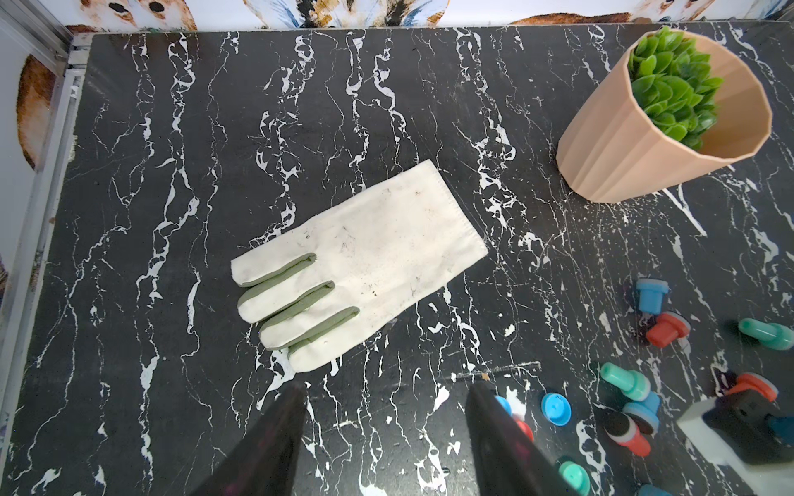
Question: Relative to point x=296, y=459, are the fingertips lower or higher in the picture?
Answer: higher

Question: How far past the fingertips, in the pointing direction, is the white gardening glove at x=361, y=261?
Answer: approximately 19.5 centimeters

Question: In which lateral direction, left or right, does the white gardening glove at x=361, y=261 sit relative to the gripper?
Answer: left

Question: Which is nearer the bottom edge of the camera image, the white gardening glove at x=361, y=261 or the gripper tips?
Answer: the gripper tips

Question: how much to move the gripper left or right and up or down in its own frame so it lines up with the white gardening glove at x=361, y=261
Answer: 2.9 centimeters to the left, 6.4 centimeters down

